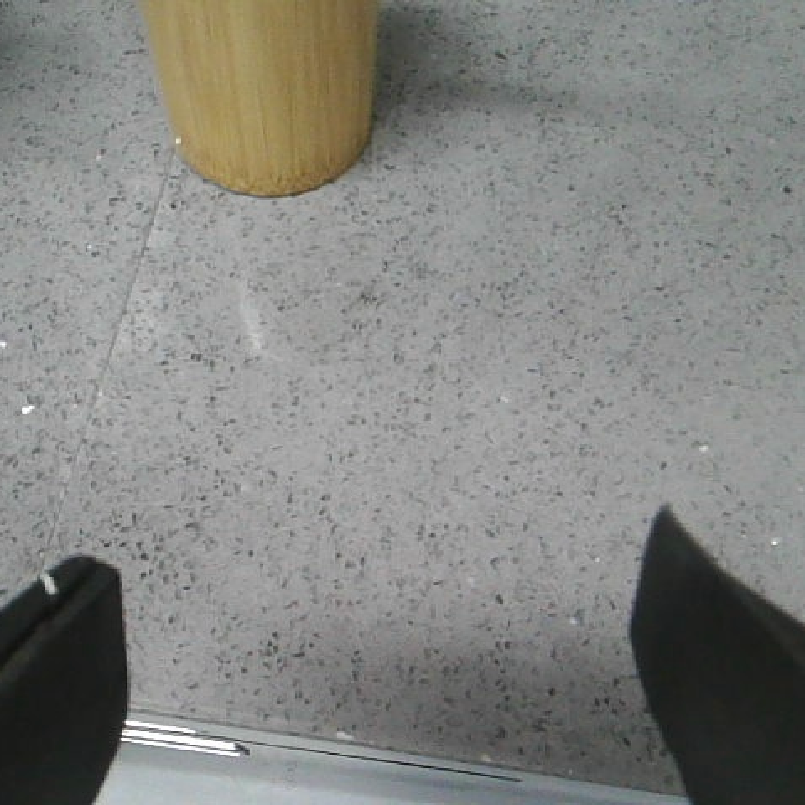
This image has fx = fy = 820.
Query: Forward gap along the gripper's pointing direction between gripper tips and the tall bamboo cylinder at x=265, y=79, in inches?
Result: approximately 7.2 inches
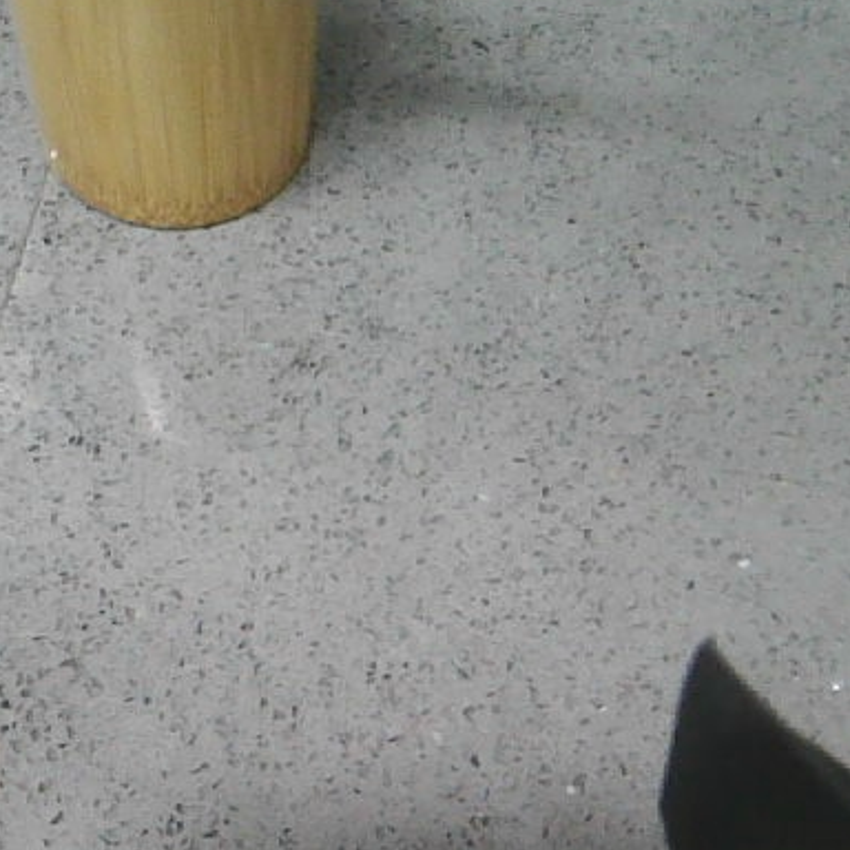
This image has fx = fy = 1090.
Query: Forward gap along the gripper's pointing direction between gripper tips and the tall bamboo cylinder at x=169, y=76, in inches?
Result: approximately 7.2 inches
